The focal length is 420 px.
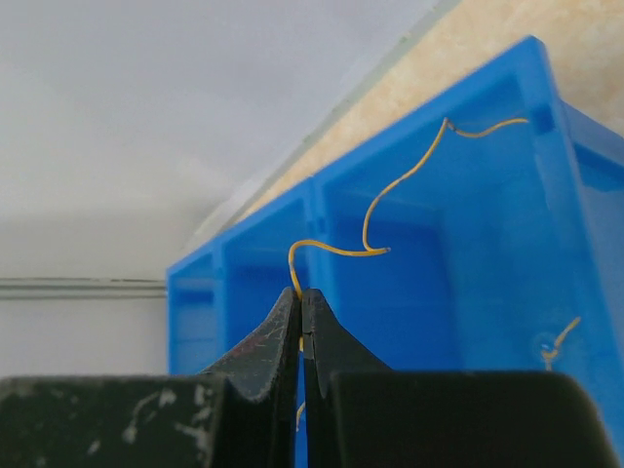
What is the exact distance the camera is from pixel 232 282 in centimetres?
38.1

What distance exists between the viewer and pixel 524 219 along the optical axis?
0.271 meters

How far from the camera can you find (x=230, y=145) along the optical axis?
52.5 centimetres

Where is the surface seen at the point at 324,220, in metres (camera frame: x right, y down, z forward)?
(0.008, -0.008, 0.266)

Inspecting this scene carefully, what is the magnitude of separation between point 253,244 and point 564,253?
271 mm

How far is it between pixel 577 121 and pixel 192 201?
0.545 m

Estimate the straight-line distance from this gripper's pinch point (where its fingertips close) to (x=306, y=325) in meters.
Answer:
0.042

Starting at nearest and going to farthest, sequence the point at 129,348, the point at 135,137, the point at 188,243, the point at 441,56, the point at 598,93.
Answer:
1. the point at 598,93
2. the point at 441,56
3. the point at 135,137
4. the point at 188,243
5. the point at 129,348

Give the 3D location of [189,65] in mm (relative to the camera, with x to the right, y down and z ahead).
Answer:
(-115, -158, 397)

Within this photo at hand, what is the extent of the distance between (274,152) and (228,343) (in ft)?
0.889

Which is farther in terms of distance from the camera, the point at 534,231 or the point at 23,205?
the point at 23,205

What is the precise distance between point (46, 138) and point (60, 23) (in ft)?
0.523

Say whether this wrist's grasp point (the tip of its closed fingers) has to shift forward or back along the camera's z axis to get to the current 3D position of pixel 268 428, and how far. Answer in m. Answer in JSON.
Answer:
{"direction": "back", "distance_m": 0.101}

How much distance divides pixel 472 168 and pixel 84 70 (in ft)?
1.131

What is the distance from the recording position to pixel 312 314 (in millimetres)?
114

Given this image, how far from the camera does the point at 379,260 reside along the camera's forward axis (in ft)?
0.908

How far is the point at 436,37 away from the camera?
0.348 metres

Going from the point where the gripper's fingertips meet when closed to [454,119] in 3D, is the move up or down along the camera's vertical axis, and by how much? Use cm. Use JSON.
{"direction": "up", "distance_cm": 7.7}

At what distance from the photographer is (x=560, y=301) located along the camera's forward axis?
25.0cm

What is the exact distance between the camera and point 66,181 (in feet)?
1.733

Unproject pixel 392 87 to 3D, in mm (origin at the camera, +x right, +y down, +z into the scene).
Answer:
(73, -134, 384)

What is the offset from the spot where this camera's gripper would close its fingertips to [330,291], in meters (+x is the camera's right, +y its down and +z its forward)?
(0.013, 0.013, 0.104)

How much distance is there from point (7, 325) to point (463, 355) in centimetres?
78.0

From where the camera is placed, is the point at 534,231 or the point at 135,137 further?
the point at 135,137

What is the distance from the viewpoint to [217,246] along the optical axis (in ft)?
1.286

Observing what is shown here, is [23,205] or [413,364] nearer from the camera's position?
[413,364]

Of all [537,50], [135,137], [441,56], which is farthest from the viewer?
[135,137]
